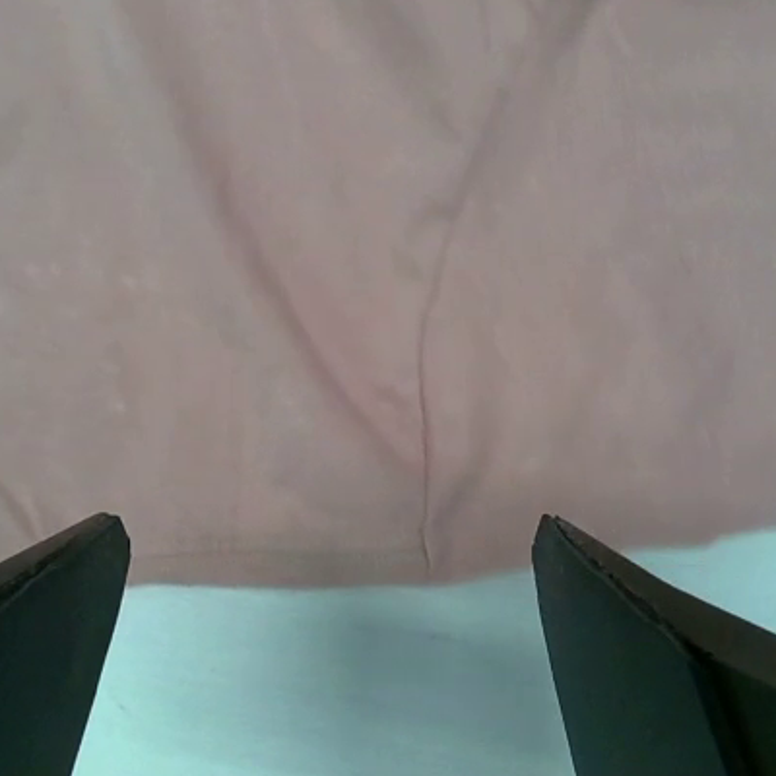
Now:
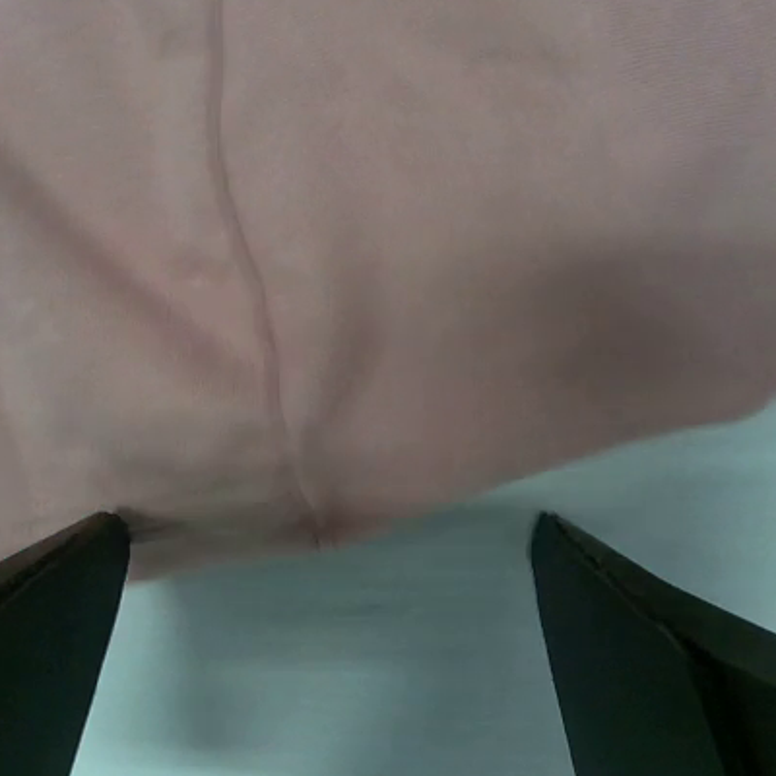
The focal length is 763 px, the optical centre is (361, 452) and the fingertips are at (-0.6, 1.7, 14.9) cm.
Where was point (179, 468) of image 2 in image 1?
[351, 519]
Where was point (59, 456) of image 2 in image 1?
[269, 497]
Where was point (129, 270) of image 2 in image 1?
[347, 391]
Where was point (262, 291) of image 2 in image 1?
[428, 423]
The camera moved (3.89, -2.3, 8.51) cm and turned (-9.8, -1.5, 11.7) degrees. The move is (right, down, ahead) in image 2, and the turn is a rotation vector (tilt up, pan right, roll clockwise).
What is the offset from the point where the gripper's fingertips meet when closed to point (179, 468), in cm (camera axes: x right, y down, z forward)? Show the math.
In image 1: (351, 519)
Lens distortion: small
Without the rotation = (351, 519) rotated by (9.8, 1.5, -11.7) degrees = (371, 388)
Disparity in x = 371 - 179 = 192 px
Pixels from centre = 371 - 361 = 10 px
Depth = (focal length × move right - pixels from centre × move ahead) / disparity = (763 × 3.89 - 10 × 8.51) / 192 = (2968.07 - 85.1) / 192 = 2882.97 / 192 = 15.0 cm
Right of the camera = (x - centre x) × depth / focal length = (179 - 361) × 15.0 / 763 = -3.6 cm
Down from the camera = (y - centre y) × depth / focal length = (468 - 452) × 15.0 / 763 = 0.3 cm
From the fingertips = (right, down, depth) - fingertips = (-3.6, 0.3, 15.0) - (-0.6, 1.7, 14.9) = (-3.0, -1.4, 0.1) cm
Would closing now pinch that exact spot? maybe
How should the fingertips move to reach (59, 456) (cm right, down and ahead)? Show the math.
In image 1: (269, 497)
Lens distortion: small
Without the rotation = (269, 497) rotated by (9.8, 1.5, -11.7) degrees = (287, 383)
Disparity in x = 287 - 59 = 228 px
Pixels from centre = 287 - 361 = -74 px
Depth = (focal length × move right - pixels from centre × move ahead) / disparity = (763 × 3.89 - (-74) × 8.51) / 228 = (2968.07 - (-629.74)) / 228 = 3597.81 / 228 = 15.8 cm
Right of the camera = (x - centre x) × depth / focal length = (59 - 361) × 15.8 / 763 = -6.3 cm
Down from the camera = (y - centre y) × depth / focal length = (456 - 452) × 15.8 / 763 = 0.1 cm
From the fingertips = (right, down, depth) - fingertips = (-6.3, 0.1, 15.8) - (-0.6, 1.7, 14.9) = (-5.7, -1.6, 0.9) cm
Would closing now pinch that exact spot? no
